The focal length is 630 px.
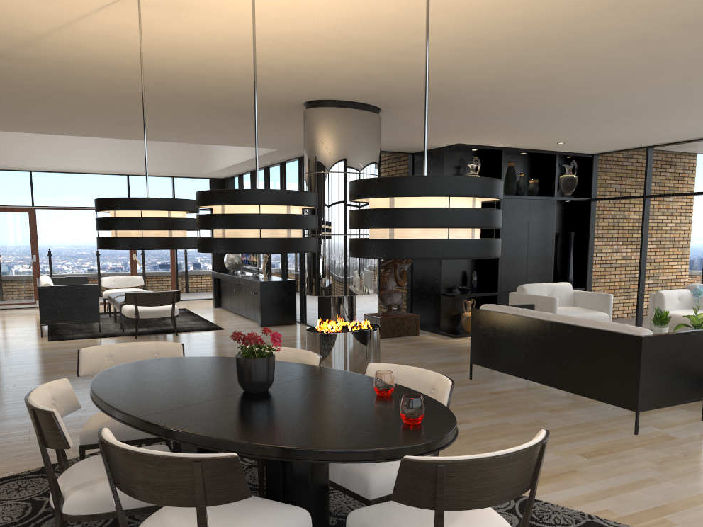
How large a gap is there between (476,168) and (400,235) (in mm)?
7660

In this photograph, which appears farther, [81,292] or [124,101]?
[81,292]

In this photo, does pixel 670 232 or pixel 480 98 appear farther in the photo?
pixel 670 232

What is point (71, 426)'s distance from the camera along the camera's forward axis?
15.8 ft

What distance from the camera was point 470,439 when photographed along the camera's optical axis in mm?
4495

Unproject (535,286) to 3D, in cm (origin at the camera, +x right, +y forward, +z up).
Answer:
(238, 808, -30)

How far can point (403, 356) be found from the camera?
7618mm

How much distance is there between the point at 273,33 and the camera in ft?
13.3

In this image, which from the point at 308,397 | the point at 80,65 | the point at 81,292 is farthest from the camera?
the point at 81,292

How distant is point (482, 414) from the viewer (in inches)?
202

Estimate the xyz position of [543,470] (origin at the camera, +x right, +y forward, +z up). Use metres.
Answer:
(1.23, 3.88, -1.32)

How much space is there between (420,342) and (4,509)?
6.06m

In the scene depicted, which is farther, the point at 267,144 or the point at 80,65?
the point at 267,144

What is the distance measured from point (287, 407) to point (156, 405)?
56cm

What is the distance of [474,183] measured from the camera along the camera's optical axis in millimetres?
2001

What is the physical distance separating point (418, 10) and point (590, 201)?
7242 millimetres

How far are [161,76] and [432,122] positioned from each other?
3.17 meters

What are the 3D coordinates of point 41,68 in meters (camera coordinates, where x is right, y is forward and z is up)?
(-2.34, 4.89, 1.47)

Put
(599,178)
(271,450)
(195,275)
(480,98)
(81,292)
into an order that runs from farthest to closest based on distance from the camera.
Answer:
(195,275) > (599,178) > (81,292) > (480,98) > (271,450)

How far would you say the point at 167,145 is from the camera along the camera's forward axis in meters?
13.3

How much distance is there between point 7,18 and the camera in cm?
379

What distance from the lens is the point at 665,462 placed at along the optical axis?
4.03 metres

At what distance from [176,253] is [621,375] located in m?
11.0
